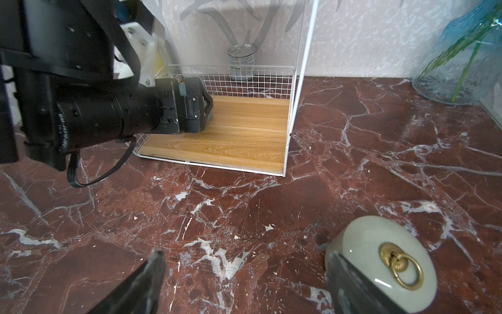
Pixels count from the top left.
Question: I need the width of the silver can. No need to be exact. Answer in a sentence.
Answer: A grasp on the silver can requires a jaw opening of about 7cm.

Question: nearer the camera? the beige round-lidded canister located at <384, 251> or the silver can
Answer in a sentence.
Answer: Depth-wise, of the beige round-lidded canister located at <384, 251> and the silver can, the nearer is the beige round-lidded canister.

